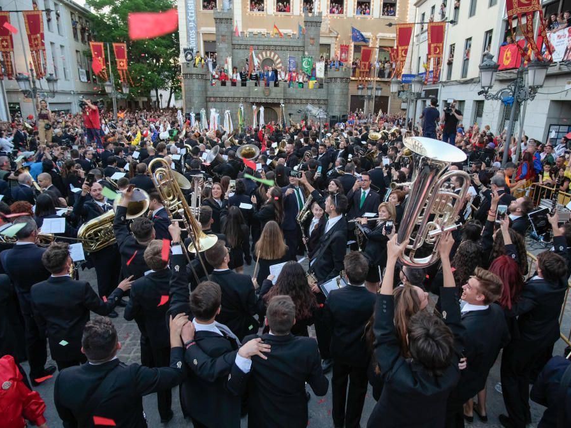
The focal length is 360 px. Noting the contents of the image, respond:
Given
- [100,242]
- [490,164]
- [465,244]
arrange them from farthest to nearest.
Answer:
[490,164] > [100,242] > [465,244]

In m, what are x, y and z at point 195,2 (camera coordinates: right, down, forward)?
(-9.52, -22.49, 38.02)

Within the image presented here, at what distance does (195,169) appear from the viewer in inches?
319

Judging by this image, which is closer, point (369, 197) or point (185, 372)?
point (185, 372)

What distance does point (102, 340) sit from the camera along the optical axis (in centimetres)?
239

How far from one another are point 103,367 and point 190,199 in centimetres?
568

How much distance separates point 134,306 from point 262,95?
89.4 feet

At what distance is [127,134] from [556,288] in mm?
16245

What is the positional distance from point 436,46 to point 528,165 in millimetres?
15043

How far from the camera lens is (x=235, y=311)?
12.1 feet

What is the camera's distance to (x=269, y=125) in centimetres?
1816

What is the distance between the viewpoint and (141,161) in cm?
1007

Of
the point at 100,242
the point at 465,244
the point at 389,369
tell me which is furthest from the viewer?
the point at 100,242

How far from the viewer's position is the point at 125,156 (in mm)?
10776

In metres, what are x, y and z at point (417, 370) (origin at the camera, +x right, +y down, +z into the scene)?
(0.84, 1.00, 2.30)

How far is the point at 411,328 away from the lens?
7.74 feet

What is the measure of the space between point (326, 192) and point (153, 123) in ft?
58.2

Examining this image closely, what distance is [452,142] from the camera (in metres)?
15.1

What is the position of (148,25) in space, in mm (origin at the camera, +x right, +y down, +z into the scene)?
(-11842, -16354, 30965)

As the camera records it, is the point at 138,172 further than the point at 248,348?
Yes

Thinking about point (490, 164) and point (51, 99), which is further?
point (51, 99)

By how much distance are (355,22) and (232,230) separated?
4186 centimetres

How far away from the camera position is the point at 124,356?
4.84 metres
